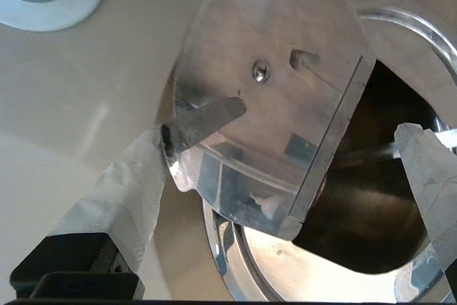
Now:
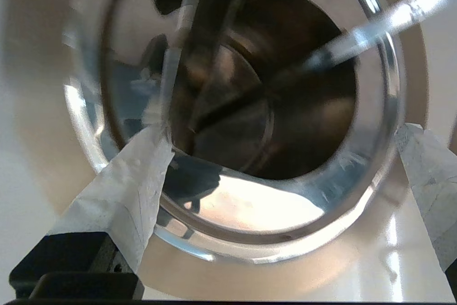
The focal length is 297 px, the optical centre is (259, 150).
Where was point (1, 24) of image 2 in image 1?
[157, 103]
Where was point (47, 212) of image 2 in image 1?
[165, 287]
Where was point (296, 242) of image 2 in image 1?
out of view
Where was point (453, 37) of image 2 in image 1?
out of view
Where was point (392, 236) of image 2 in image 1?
out of view
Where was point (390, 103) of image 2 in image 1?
out of view
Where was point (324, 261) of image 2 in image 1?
out of view
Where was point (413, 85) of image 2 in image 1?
out of view
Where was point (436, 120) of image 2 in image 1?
out of view
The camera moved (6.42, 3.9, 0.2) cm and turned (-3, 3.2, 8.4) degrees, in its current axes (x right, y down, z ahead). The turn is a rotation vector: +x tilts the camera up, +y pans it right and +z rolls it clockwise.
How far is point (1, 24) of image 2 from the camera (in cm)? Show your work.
Same point in image 1: (157, 103)
Lens distortion: small
With the camera's turn undone = (157, 103) rotated by (3, -3.2, -8.4) degrees = (130, 103)
Disparity in x = 130 − 1 = 129 px
Pixels from centre = 130 − 259 = -129 px
Depth = (focal length × move right − pixels from centre × move ahead) ÷ disparity = (297 × 6.42 − (-129) × 0.2) ÷ 129 = (1906.74 − (-25.8)) ÷ 129 = 1932.54 ÷ 129 = 15.0 cm
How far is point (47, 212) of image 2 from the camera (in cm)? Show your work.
Same point in image 1: (165, 287)
Lens distortion: small
With the camera's turn undone = (165, 287) rotated by (3, -3.2, -8.4) degrees = (169, 284)
Disparity in x = 169 − 47 = 122 px
Pixels from centre = 169 − 259 = -90 px
Depth = (focal length × move right − pixels from centre × move ahead) ÷ disparity = (297 × 6.42 − (-90) × 0.2) ÷ 122 = (1906.74 − (-18)) ÷ 122 = 1924.74 ÷ 122 = 15.8 cm
